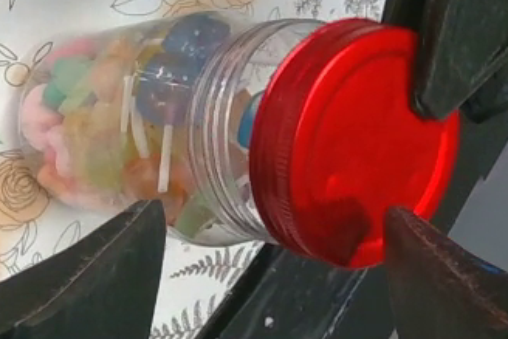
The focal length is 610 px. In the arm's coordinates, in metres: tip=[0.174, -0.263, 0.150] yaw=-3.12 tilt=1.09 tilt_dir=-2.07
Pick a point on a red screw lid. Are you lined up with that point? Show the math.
Red screw lid: at (343, 152)
Spot straight below the gripper: (272, 216)
Error right in the picture ≈ 0.007 m
Error up in the picture ≈ 0.016 m
Picture right, in the arm's axes = (cos(yaw), sin(yaw)) = (cos(-3.12), sin(-3.12)) = (-1.000, -0.022)
Picture up, in the arm's axes = (-sin(yaw), cos(yaw)) = (0.022, -1.000)
Move = error right × picture right + error up × picture up = 0.007 × (-1.000, -0.022) + 0.016 × (0.022, -1.000) = (-0.007, -0.016) m
New position = tip + move = (0.174, -0.263) + (-0.007, -0.016) = (0.167, -0.279) m
Length of the move = √((-0.007)² + (-0.016)²) = 0.017 m
Lined up (within 0.02 m)? 0.017 < 0.02, so yes
